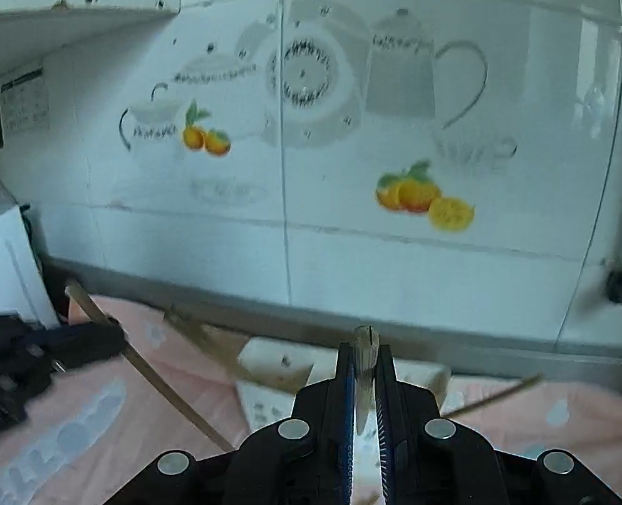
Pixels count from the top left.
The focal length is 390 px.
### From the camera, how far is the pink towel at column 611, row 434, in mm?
334

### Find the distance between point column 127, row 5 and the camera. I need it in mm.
279

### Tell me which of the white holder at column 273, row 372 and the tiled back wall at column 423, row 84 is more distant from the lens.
white holder

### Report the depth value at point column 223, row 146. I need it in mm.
409

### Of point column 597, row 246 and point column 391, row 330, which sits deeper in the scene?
point column 391, row 330

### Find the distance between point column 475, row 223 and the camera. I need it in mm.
358

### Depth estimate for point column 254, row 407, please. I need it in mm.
344

